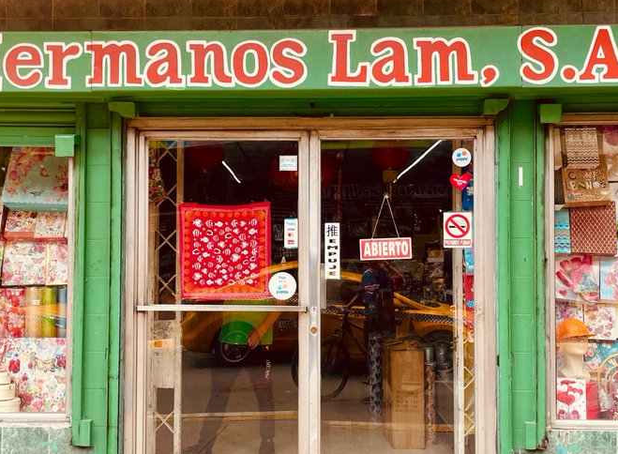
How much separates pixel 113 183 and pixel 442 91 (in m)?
2.21

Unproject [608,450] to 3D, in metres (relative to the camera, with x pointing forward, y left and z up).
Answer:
(4.51, -1.92, -1.44)

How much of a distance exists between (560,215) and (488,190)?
536 millimetres

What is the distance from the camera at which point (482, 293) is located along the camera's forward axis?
4.78 metres

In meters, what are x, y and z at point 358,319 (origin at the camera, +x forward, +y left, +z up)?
(4.96, -0.35, -0.64)

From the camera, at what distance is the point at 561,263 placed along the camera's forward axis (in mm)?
4834

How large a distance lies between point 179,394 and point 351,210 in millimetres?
1760

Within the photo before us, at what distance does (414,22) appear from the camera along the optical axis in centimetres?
488

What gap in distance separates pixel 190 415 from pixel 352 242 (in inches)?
66.1

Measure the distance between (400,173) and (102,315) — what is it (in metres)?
2.20

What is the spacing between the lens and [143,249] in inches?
194

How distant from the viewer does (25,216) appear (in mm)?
5160

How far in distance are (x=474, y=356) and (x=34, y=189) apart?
3.26 metres

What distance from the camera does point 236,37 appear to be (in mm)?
4476

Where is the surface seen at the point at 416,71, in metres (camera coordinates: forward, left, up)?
(4.40, -0.66, 0.94)

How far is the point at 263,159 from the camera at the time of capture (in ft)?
16.2

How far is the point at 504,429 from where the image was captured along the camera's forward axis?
458cm

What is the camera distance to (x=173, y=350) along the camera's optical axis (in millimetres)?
5000
